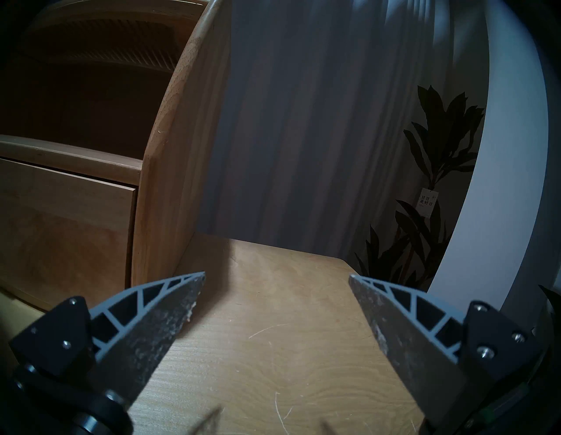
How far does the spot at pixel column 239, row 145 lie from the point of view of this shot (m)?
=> 1.000 m
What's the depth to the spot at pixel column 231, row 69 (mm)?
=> 921 mm
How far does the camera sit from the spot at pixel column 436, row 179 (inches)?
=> 37.5 in
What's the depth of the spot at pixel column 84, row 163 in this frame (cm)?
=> 14.9 cm
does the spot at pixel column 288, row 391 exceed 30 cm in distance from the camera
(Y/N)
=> N
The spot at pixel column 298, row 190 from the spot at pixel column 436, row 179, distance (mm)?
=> 683 mm
